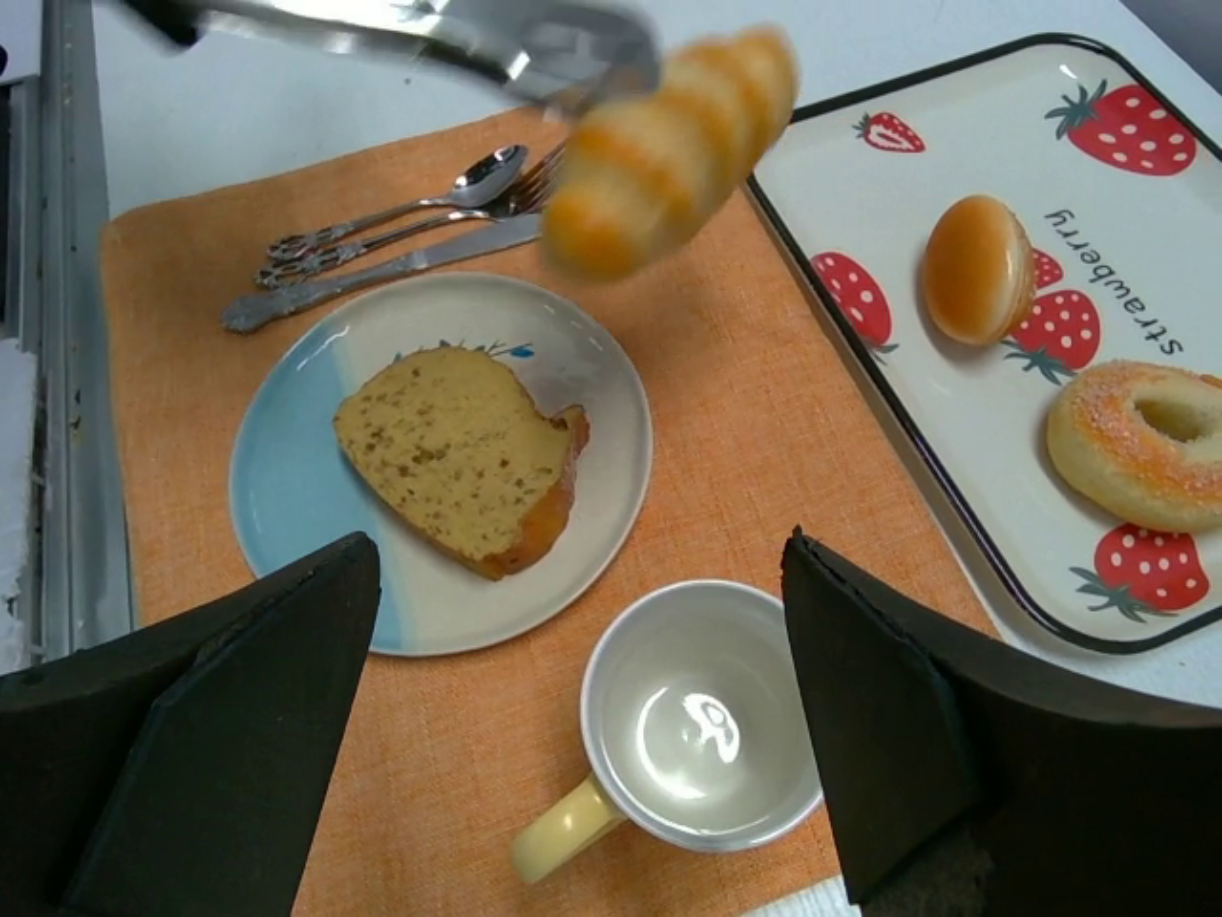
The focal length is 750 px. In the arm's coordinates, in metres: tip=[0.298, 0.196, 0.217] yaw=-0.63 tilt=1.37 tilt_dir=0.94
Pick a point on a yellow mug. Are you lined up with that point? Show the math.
Yellow mug: pixel (694, 725)
Spot straight below the gripper: (594, 665)
Offset right in the picture: about 0.039 m
Offset up in the picture: about -0.005 m
Picture right, in the arm's axes = (cos(yaw), sin(yaw)) = (cos(-0.63), sin(-0.63)) = (0.808, -0.589)
Picture up, in the arm's axes = (-sin(yaw), cos(yaw)) = (0.589, 0.808)
Move = offset right * picture right + offset up * picture up = 0.039 * (0.808, -0.589) + (-0.005) * (0.589, 0.808) = (0.029, -0.027) m
Goal = tip + move = (0.298, 0.196) + (0.029, -0.027) = (0.327, 0.169) m
Distance to move = sqrt(0.029^2 + (-0.027)^2) = 0.040 m
Lined up (within 0.02 m)? 0.040 >= 0.02, so no
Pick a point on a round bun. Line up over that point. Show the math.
Round bun: pixel (1135, 428)
Spot straight below the gripper: (594, 665)
Offset right in the picture: about 0.244 m
Offset up in the picture: about 0.121 m
Picture right, in the arm's axes = (cos(yaw), sin(yaw)) = (cos(-0.63), sin(-0.63)) = (0.808, -0.589)
Picture up, in the arm's axes = (-sin(yaw), cos(yaw)) = (0.589, 0.808)
Move = offset right * picture right + offset up * picture up = 0.244 * (0.808, -0.589) + 0.121 * (0.589, 0.808) = (0.268, -0.046) m
Goal = tip + move = (0.298, 0.196) + (0.268, -0.046) = (0.566, 0.150) m
Distance to move = sqrt(0.268^2 + (-0.046)^2) = 0.272 m
Lined up to begin with (within 0.02 m)? 0.272 >= 0.02, so no
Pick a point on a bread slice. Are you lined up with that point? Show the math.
Bread slice: pixel (447, 438)
Spot straight below the gripper: (594, 665)
Offset right in the picture: about -0.073 m
Offset up in the picture: about 0.121 m
Picture right, in the arm's axes = (cos(yaw), sin(yaw)) = (cos(-0.63), sin(-0.63)) = (0.808, -0.589)
Picture up, in the arm's axes = (-sin(yaw), cos(yaw)) = (0.589, 0.808)
Move = offset right * picture right + offset up * picture up = -0.073 * (0.808, -0.589) + 0.121 * (0.589, 0.808) = (0.012, 0.141) m
Goal = tip + move = (0.298, 0.196) + (0.012, 0.141) = (0.310, 0.337) m
Distance to move = sqrt(0.012^2 + 0.141^2) = 0.142 m
Lined up (within 0.02 m)? 0.142 >= 0.02, so no
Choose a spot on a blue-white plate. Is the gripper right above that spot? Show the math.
Blue-white plate: pixel (298, 495)
Spot straight below the gripper: (594, 665)
Offset right in the picture: about -0.151 m
Offset up in the picture: about 0.103 m
Picture right, in the arm's axes = (cos(yaw), sin(yaw)) = (cos(-0.63), sin(-0.63)) = (0.808, -0.589)
Picture up, in the arm's axes = (-sin(yaw), cos(yaw)) = (0.589, 0.808)
Move = offset right * picture right + offset up * picture up = -0.151 * (0.808, -0.589) + 0.103 * (0.589, 0.808) = (-0.061, 0.172) m
Goal = tip + move = (0.298, 0.196) + (-0.061, 0.172) = (0.237, 0.368) m
Distance to move = sqrt((-0.061)^2 + 0.172^2) = 0.182 m
Lined up (within 0.02 m)? 0.182 >= 0.02, so no
